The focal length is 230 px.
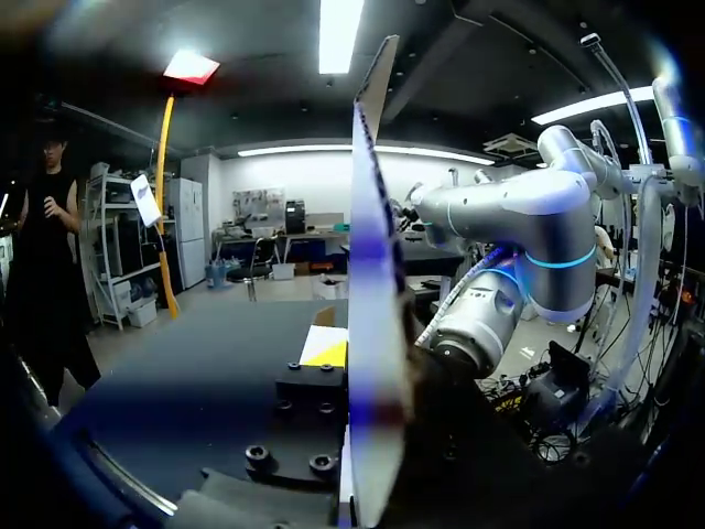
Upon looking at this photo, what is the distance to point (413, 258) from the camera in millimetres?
1380

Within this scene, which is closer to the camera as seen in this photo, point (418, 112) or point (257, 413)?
point (257, 413)

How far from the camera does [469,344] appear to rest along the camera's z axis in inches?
8.41

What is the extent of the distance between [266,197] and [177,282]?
2.52 metres

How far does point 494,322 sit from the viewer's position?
22.1cm

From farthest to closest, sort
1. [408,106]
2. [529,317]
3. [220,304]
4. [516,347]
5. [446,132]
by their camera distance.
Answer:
[446,132]
[408,106]
[529,317]
[516,347]
[220,304]

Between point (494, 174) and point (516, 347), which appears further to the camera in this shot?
point (494, 174)

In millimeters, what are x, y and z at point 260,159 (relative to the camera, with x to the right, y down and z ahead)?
(-2063, -2194, 4490)

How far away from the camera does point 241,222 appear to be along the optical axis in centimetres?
451.6

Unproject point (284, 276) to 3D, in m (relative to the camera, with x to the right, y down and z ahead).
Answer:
(-1.232, 0.300, 3.987)

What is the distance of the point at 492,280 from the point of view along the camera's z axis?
0.26m

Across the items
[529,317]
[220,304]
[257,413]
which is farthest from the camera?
[529,317]

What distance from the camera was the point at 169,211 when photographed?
2.85m

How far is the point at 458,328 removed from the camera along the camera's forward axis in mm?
226

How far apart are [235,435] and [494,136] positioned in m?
6.03

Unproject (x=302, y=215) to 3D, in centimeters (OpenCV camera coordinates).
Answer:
(-99.0, -83.0, 430.2)

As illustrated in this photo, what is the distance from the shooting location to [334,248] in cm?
460.9

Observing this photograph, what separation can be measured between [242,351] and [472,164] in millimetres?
6372

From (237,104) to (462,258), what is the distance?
430.2 cm

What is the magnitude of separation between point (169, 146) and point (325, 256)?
442.9 cm

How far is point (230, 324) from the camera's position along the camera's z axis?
0.52 metres

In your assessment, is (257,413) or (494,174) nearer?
(257,413)

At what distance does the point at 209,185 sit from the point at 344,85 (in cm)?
319.2
